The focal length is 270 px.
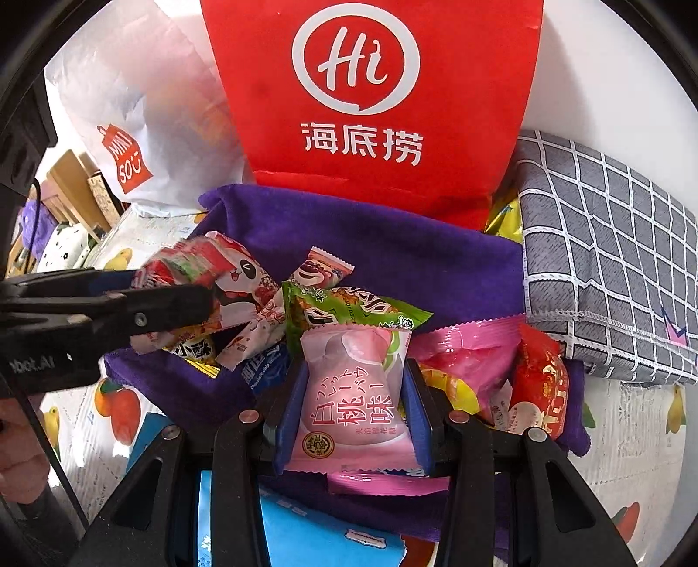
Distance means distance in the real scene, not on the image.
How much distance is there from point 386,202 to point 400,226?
0.03 meters

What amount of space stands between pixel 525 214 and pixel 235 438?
22.9 centimetres

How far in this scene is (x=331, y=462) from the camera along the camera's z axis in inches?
3.22

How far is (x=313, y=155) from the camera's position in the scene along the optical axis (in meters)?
0.20

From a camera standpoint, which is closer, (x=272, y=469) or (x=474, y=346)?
(x=272, y=469)

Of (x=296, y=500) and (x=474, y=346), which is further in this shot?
(x=474, y=346)

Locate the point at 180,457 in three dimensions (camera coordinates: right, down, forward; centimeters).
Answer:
(-4.9, 4.5, 5.3)

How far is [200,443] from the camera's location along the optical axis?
0.214 feet

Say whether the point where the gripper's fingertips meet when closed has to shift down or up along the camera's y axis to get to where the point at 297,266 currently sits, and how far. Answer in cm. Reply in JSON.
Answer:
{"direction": "up", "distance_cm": 6.2}

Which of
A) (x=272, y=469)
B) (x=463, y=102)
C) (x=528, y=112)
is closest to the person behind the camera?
(x=272, y=469)

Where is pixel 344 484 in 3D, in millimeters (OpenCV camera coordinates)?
(-5, 96, 113)

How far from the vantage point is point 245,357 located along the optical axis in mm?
136

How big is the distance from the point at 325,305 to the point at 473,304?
11.8 cm

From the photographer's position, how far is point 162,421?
0.363 feet

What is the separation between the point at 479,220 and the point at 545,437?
18.3 centimetres

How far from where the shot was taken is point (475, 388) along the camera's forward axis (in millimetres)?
115

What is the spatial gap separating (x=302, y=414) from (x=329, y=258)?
13.5cm

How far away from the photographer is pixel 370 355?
10.8 cm

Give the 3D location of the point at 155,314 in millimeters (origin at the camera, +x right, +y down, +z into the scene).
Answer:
(-75, 7, 81)

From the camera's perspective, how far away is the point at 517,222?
0.19 meters

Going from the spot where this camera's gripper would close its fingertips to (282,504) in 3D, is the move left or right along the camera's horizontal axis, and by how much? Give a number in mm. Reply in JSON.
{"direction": "left", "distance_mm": 35}

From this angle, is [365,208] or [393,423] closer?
[393,423]

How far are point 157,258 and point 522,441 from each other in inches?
6.76

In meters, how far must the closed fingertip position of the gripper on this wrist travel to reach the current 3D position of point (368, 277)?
0.10

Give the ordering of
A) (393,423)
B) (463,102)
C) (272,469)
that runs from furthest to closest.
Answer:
1. (463,102)
2. (393,423)
3. (272,469)

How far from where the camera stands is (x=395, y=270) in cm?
21.2

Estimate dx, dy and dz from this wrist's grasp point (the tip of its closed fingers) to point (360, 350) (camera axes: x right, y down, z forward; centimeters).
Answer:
(0.1, -1.4, -2.0)
